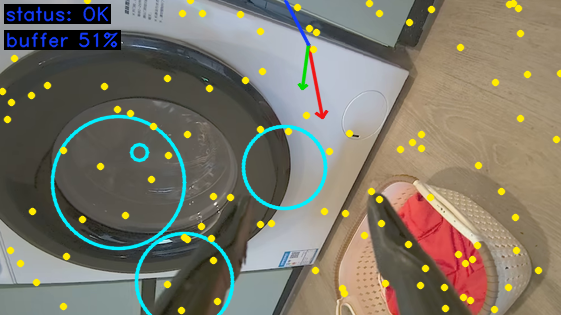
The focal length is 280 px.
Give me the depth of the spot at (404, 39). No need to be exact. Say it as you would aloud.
Fifty-four centimetres
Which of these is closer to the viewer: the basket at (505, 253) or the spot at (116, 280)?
The basket at (505, 253)
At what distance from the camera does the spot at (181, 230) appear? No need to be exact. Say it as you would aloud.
Sixty-two centimetres
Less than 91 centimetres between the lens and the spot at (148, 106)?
Yes
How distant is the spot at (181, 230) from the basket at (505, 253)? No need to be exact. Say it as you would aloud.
Fifty-seven centimetres
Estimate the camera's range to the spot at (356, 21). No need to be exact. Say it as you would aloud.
Forty-eight centimetres
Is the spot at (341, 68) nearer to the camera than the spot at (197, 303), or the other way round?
The spot at (197, 303)
